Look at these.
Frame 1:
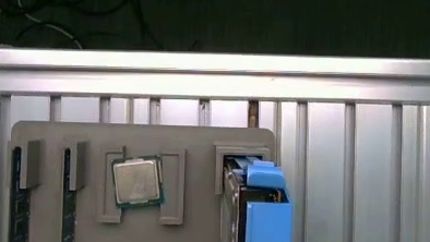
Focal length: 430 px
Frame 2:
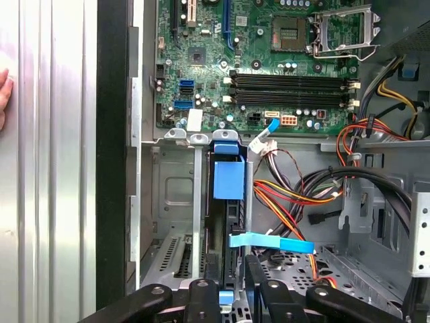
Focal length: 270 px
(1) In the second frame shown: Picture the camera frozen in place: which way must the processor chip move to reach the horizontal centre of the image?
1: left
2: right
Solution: 1
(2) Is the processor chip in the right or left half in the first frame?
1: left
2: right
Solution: 1
